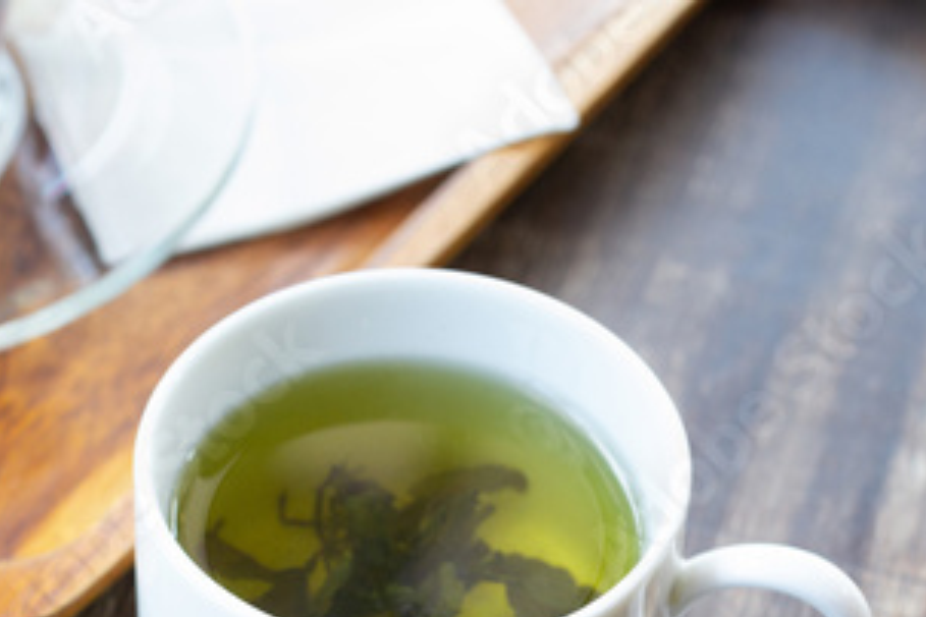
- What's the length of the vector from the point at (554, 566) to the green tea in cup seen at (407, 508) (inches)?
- 1.0 inches
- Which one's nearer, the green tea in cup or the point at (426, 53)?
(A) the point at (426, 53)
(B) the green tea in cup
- B
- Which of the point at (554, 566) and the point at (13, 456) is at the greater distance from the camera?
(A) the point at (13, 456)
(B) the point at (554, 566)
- A
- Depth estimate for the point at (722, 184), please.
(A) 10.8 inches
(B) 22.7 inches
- B
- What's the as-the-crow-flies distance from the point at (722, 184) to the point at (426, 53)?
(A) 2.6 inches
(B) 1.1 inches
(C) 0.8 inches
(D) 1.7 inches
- A
